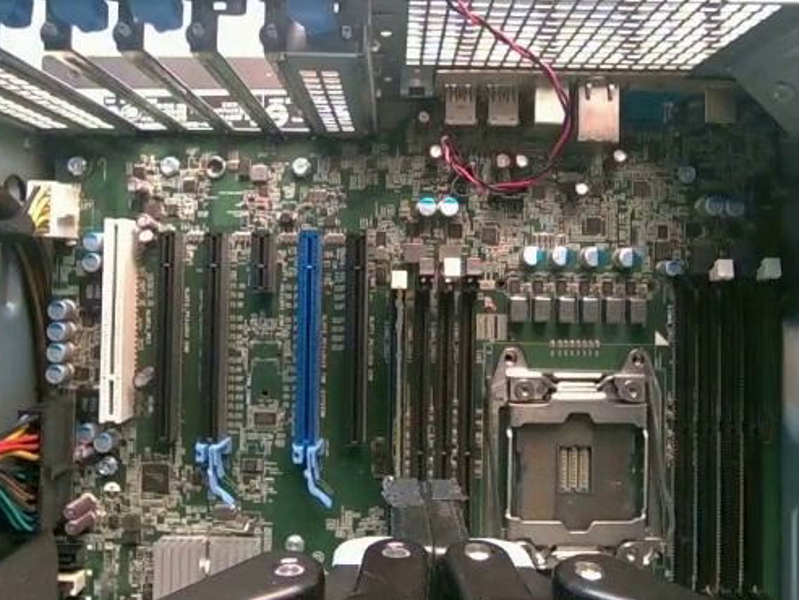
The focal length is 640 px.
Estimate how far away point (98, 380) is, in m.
0.280
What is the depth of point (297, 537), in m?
0.277
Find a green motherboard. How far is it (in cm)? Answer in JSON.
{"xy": [443, 286], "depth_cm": 27.3}
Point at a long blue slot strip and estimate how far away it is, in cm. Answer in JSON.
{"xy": [308, 245], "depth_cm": 27.5}
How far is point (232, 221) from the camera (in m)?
0.283
